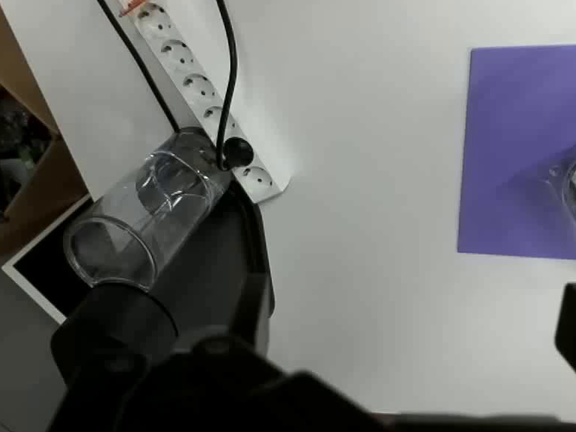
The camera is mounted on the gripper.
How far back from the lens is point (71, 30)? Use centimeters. 68.7
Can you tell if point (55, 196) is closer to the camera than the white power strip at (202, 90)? no
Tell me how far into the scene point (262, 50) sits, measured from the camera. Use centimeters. 63.2
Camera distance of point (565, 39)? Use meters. 0.537
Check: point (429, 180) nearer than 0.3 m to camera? no
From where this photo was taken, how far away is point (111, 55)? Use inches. 27.1
